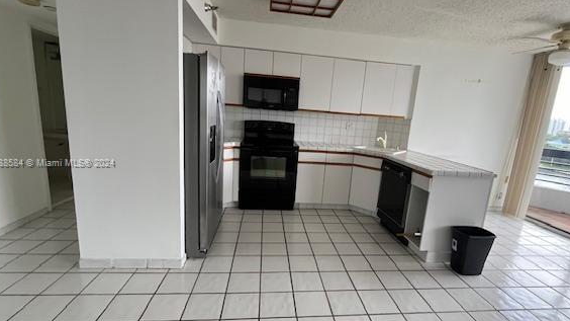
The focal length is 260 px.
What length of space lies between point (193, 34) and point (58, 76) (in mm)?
2992

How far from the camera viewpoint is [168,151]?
83.3 inches

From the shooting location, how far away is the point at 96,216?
85.6 inches

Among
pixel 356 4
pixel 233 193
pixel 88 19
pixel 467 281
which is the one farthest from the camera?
pixel 233 193

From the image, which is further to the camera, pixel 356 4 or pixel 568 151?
pixel 568 151

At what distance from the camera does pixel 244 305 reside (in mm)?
1863

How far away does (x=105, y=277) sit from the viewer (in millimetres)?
2114

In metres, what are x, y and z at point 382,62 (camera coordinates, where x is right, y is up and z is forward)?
(1.43, 1.42, 3.75)

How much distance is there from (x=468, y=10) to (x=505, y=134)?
8.46ft

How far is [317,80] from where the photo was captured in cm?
373

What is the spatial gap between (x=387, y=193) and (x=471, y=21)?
2.19 meters

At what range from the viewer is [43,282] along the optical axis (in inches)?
80.7

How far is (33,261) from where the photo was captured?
90.4 inches

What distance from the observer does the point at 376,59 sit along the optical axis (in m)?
3.76

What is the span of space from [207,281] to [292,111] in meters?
2.68

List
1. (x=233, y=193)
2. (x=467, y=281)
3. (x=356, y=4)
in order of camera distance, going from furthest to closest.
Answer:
(x=233, y=193) > (x=356, y=4) > (x=467, y=281)

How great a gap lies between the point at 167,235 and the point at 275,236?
1.14 metres

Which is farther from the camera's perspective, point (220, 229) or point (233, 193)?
point (233, 193)

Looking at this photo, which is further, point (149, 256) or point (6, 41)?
point (6, 41)

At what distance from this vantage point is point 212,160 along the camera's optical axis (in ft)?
8.37

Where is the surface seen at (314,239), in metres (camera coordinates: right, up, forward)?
(0.34, -0.89, 2.91)

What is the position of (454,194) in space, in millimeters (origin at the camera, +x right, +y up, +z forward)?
(1669, -339, 2483)

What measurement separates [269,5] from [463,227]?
3.14 metres
